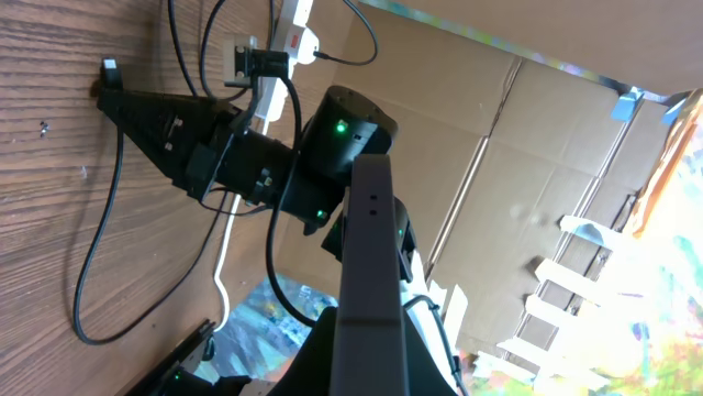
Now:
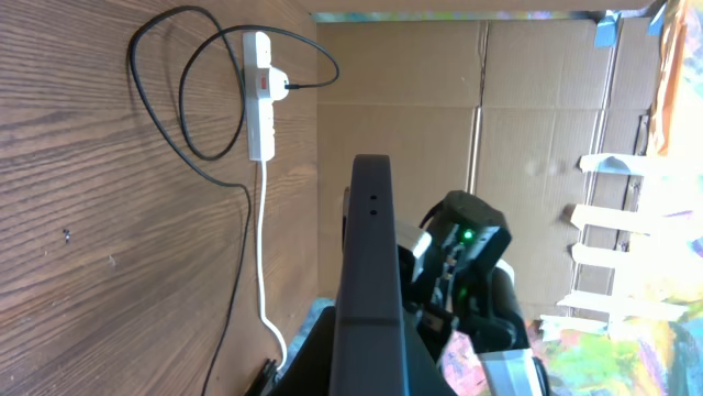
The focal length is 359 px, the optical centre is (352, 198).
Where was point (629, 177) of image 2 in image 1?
[600, 248]
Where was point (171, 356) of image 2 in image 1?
[114, 291]
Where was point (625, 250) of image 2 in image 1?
[574, 313]
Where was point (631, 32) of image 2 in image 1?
[646, 114]
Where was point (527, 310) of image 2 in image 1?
[467, 342]
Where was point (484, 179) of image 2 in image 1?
[469, 208]
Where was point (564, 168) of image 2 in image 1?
[545, 221]
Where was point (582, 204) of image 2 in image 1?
[550, 259]
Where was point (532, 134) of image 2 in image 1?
[527, 180]
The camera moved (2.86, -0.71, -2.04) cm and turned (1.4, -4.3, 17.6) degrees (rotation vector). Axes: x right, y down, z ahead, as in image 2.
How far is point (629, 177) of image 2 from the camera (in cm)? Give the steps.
In image 1: (600, 248)
Lens distortion: small
Corrected for the turn = (600, 248) rotated by (-1.4, 4.3, -17.6) degrees = (647, 174)
Shift in x = 647 − 629 = 18 px
Pixels from centre = 647 − 352 = 295 px
Depth = (focal length × move right − pixels from centre × move ahead) / shift = (359 × 2.86 − 295 × (-2.04)) / 18 = (1026.74 − (-601.8)) / 18 = 1628.54 / 18 = 90.5 cm
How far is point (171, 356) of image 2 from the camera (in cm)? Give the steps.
In image 1: (114, 291)
Lens distortion: small
Corrected for the turn = (114, 291) rotated by (-1.4, 4.3, -17.6) degrees = (187, 358)
Shift in x = 187 − 171 = 16 px
Pixels from centre = 187 − 352 = -165 px
Depth = (focal length × move right − pixels from centre × move ahead) / shift = (359 × 2.86 − (-165) × (-2.04)) / 16 = (1026.74 − 336.6) / 16 = 690.14 / 16 = 43.1 cm
